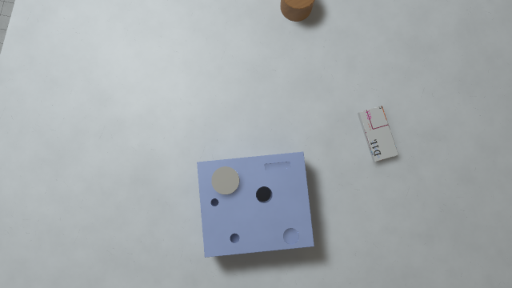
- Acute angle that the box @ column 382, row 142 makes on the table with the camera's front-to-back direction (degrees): 16
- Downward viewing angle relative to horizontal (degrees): 84
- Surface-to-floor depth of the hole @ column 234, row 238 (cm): 1.5
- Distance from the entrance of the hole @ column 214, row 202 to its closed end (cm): 1.7
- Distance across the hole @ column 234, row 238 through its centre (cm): 1.5
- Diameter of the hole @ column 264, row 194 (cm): 2.5
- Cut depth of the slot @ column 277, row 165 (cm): 0.3
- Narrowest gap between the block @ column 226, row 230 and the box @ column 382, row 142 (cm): 11.7
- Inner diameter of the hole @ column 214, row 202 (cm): 1.2
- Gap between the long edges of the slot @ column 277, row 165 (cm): 1.0
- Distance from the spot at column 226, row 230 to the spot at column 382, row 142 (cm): 29.6
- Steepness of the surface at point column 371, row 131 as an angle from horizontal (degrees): 0
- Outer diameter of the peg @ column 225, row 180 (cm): 4.2
